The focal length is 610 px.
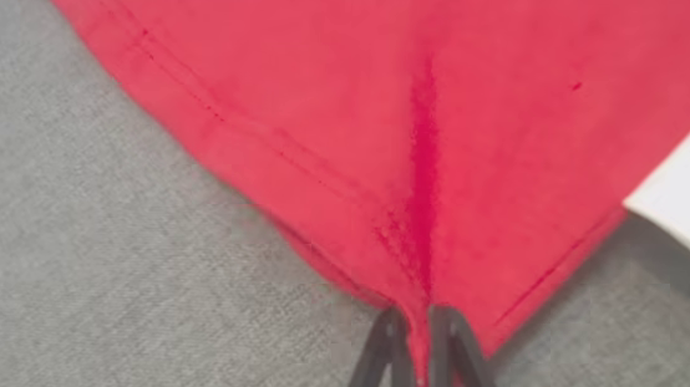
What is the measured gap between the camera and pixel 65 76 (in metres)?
0.21

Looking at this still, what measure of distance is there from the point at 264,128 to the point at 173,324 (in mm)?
50

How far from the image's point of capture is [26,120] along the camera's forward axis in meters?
0.21

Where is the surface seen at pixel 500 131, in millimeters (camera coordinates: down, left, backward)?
(-13, -33, -130)

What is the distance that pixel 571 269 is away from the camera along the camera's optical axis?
4.26 inches

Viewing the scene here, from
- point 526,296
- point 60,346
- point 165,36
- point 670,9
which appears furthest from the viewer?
point 165,36

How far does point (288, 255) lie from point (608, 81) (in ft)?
0.26

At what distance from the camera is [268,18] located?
0.17 meters

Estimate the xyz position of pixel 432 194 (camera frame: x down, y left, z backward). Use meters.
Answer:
(0.000, -0.018, -0.128)

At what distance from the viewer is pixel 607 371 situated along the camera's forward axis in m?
0.11

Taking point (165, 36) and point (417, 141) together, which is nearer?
point (417, 141)

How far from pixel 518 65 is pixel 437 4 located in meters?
0.03

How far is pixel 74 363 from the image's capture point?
14.9 centimetres

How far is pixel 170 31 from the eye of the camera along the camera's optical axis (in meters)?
0.19

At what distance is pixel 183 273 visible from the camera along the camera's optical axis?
151mm

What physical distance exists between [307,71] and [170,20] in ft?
0.18

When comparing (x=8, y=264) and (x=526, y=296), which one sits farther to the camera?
(x=8, y=264)

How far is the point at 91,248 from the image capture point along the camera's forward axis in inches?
6.52

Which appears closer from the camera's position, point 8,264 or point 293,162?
point 293,162

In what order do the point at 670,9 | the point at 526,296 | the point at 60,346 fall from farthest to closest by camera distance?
the point at 60,346 → the point at 670,9 → the point at 526,296

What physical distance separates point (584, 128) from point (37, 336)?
0.14 m

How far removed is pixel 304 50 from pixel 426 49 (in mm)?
33

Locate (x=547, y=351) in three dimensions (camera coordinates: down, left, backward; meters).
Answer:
(0.030, -0.039, -0.113)
